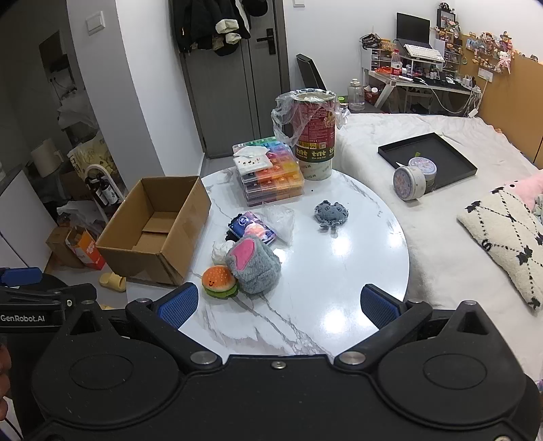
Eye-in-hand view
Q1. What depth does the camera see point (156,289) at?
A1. 41.5 cm

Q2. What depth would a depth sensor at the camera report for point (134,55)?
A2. 80.1 cm

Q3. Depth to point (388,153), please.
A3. 113.1 cm

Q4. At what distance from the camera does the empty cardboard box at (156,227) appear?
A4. 52.0 cm

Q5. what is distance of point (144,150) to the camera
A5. 105.5 cm

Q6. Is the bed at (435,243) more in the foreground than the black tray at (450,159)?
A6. yes

